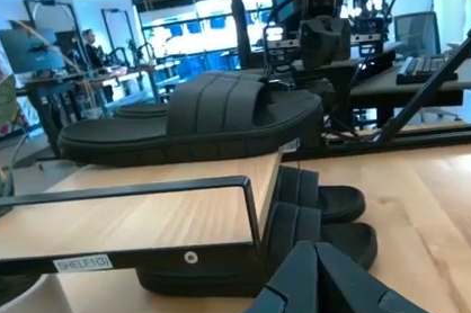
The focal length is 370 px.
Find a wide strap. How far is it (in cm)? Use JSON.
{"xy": [212, 107], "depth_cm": 28.3}
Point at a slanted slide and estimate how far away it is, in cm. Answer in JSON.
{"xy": [234, 119], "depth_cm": 27.9}
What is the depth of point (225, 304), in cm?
36.6
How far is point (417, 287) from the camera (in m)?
0.350
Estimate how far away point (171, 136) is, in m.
0.283
